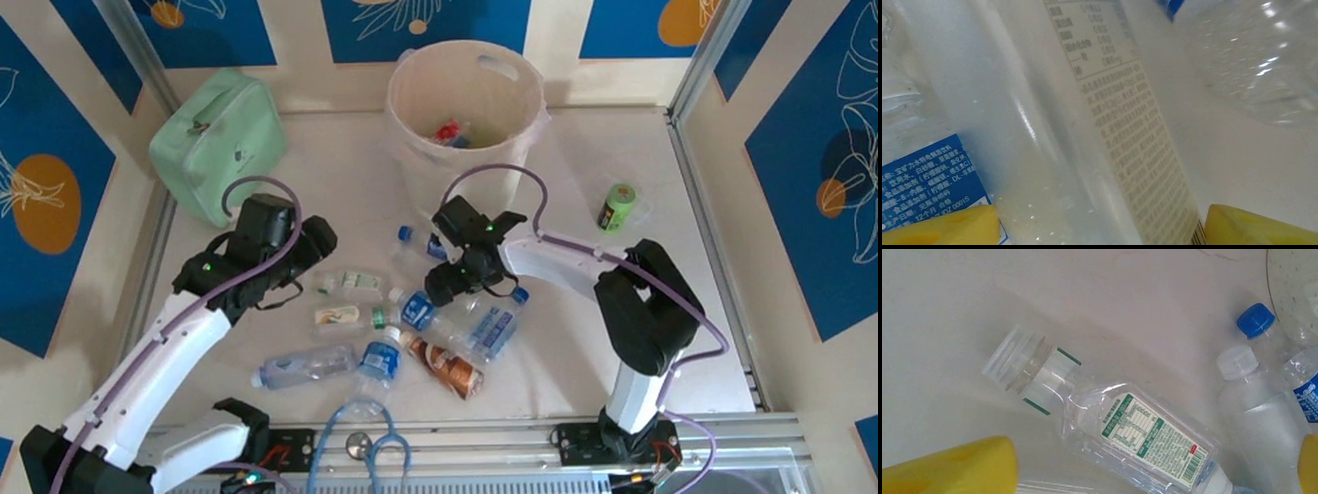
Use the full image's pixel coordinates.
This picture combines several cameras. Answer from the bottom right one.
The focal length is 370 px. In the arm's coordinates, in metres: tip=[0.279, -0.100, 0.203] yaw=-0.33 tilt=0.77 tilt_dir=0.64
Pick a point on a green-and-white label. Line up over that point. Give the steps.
Green-and-white label: pixel (1122, 426)
Going straight down, the gripper lands at: (1044, 413)
Offset right in the image ≈ 0.043 m
Offset up in the image ≈ -0.009 m
Image right, in the arm's axes = (cos(yaw), sin(yaw)) = (cos(-0.33), sin(-0.33)) = (0.946, -0.324)
Image up, in the arm's axes = (-sin(yaw), cos(yaw)) = (0.324, 0.946)
Move = offset right * image right + offset up * image up = 0.043 * (0.946, -0.324) + (-0.009) * (0.324, 0.946) = (0.038, -0.022) m
New position = tip + move = (0.279, -0.100) + (0.038, -0.022) = (0.317, -0.122) m
Distance to move = sqrt(0.038^2 + (-0.022)^2) = 0.044 m
Lined up before the move (within 0.02 m)? 0.044 >= 0.02, so no
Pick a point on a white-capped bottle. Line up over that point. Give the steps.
White-capped bottle: pixel (1258, 416)
Going straight down, the gripper lands at: (1044, 413)
Offset right in the image ≈ 0.180 m
Offset up in the image ≈ -0.014 m
Image right, in the arm's axes = (cos(yaw), sin(yaw)) = (cos(-0.33), sin(-0.33)) = (0.946, -0.324)
Image up, in the arm's axes = (-sin(yaw), cos(yaw)) = (0.324, 0.946)
Move = offset right * image right + offset up * image up = 0.180 * (0.946, -0.324) + (-0.014) * (0.324, 0.946) = (0.166, -0.072) m
New position = tip + move = (0.279, -0.100) + (0.166, -0.072) = (0.445, -0.172) m
Distance to move = sqrt(0.166^2 + (-0.072)^2) = 0.181 m
Lined up before the move (within 0.02 m)? 0.181 >= 0.02, so no
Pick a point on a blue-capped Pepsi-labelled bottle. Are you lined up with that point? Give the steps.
Blue-capped Pepsi-labelled bottle: pixel (1305, 369)
Going straight down, the gripper lands at: (1044, 413)
Offset right in the image ≈ 0.219 m
Offset up in the image ≈ 0.025 m
Image right, in the arm's axes = (cos(yaw), sin(yaw)) = (cos(-0.33), sin(-0.33)) = (0.946, -0.324)
Image up, in the arm's axes = (-sin(yaw), cos(yaw)) = (0.324, 0.946)
Move = offset right * image right + offset up * image up = 0.219 * (0.946, -0.324) + 0.025 * (0.324, 0.946) = (0.215, -0.047) m
New position = tip + move = (0.279, -0.100) + (0.215, -0.047) = (0.494, -0.147) m
Distance to move = sqrt(0.215^2 + (-0.047)^2) = 0.220 m
Lined up (within 0.02 m)? 0.220 >= 0.02, so no
